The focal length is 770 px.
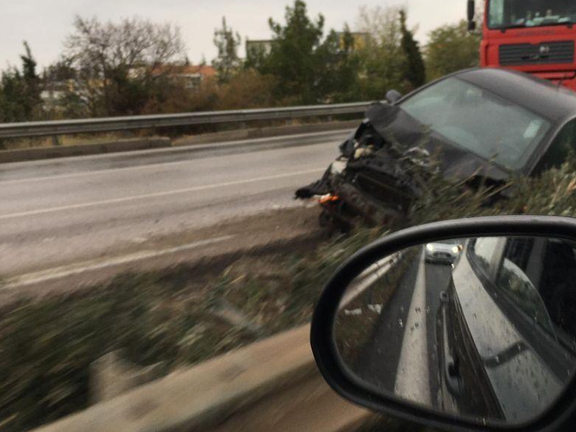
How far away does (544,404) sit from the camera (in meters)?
1.36

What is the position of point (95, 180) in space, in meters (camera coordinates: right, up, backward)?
(-3.28, 0.61, -13.38)

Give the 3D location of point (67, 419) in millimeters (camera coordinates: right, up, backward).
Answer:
(-450, -416, -1614)

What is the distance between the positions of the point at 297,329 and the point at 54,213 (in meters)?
8.48

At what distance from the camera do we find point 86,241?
28.2 feet

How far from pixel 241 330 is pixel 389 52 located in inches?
1791

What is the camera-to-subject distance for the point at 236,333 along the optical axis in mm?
2818

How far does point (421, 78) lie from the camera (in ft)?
139

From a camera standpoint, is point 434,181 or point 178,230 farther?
point 178,230

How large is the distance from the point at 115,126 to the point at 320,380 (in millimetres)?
18268

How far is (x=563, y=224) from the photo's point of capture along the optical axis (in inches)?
52.7

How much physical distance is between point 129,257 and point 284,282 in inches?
152

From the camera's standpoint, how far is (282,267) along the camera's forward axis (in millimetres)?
3882

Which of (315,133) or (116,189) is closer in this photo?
(116,189)

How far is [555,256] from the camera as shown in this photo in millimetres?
1395

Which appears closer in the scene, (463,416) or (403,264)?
(463,416)

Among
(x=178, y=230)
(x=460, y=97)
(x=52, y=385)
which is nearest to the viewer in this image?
(x=52, y=385)

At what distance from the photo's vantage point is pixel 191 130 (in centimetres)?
2244

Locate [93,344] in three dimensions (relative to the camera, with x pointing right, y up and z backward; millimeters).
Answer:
(-643, -427, -2613)

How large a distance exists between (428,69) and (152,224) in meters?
37.8

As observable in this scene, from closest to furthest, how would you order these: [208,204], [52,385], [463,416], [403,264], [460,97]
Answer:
[463,416] < [403,264] < [52,385] < [460,97] < [208,204]

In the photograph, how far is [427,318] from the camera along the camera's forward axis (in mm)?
1653

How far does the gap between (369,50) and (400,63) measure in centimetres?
679
